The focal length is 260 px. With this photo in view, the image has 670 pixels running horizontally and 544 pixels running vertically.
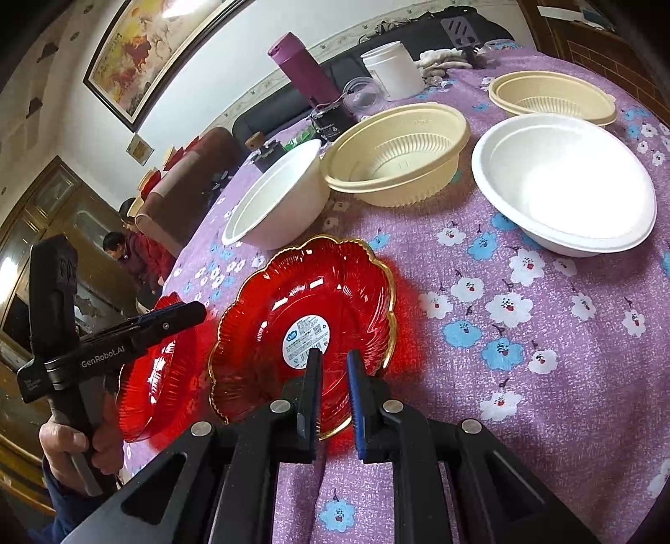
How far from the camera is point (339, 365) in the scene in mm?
163

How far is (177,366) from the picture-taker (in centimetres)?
21.6

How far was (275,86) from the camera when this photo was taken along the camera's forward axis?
1328 millimetres

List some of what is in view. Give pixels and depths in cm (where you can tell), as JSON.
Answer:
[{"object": "person", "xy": [126, 255], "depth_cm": 170.4}, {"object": "sticker", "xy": [310, 318], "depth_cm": 20.0}, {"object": "small white bowl", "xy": [565, 180]}, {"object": "large white bowl", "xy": [277, 201]}, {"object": "large beige bowl", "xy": [398, 155], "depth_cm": 25.6}, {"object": "small beige bowl", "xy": [553, 98]}]

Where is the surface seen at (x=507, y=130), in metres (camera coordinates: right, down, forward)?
(0.130, -0.117, 0.129)

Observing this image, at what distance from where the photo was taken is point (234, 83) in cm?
129.5

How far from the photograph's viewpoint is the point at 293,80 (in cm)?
37.1

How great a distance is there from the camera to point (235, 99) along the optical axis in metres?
1.408

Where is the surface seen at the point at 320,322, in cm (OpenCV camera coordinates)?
(-0.8, 2.6, 19.2)

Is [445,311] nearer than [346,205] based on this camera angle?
Yes

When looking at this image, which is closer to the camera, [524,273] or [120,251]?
[524,273]

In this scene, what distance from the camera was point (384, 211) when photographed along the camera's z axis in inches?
8.81

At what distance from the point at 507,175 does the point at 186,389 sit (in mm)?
349

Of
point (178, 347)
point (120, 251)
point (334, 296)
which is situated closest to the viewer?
point (334, 296)

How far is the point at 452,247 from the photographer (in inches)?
6.50

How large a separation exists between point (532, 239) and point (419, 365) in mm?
112

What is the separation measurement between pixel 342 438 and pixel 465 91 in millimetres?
466

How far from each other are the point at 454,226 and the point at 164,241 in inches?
61.55
